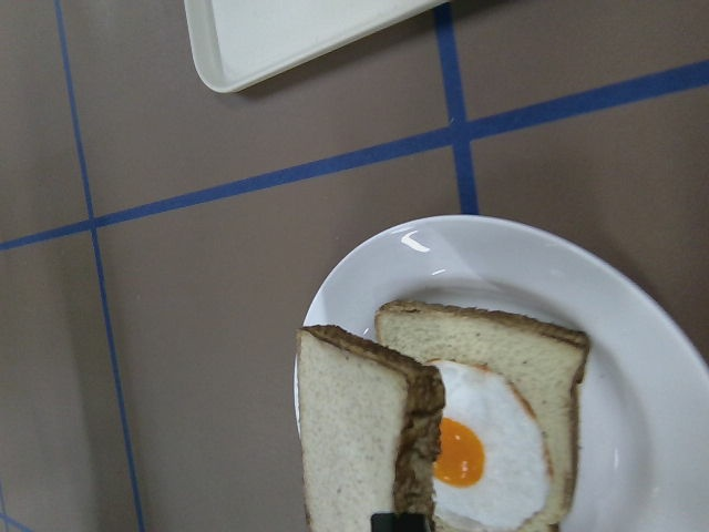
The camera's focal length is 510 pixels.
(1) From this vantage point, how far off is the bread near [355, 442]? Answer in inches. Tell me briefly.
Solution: About 6.1 inches from the camera.
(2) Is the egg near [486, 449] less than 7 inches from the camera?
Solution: No
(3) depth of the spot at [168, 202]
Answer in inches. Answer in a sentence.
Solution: The depth is 16.4 inches.
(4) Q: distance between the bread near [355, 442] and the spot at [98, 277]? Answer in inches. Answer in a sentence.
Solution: My estimate is 17.0 inches.
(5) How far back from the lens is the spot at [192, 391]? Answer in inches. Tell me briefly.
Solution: Estimated at 16.8 inches.
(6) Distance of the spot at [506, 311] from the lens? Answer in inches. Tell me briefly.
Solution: 9.4 inches or so.
